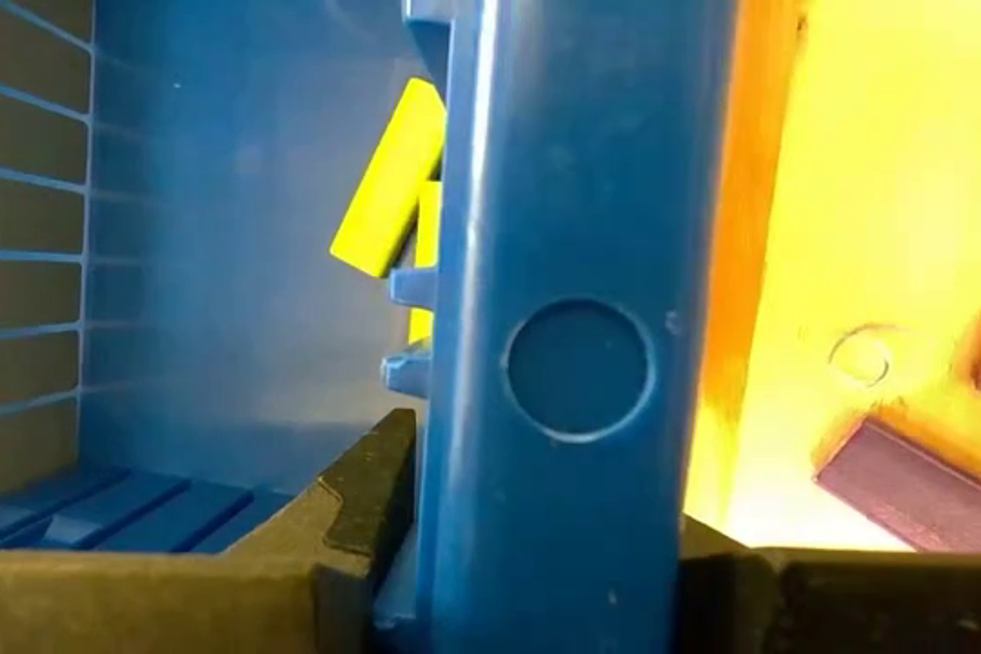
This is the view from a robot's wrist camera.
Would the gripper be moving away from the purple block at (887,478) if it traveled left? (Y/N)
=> Y.
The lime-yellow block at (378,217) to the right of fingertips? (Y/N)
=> N.
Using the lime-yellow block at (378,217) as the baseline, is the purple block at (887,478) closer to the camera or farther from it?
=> Closer.
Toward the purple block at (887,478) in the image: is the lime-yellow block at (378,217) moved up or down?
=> Down.
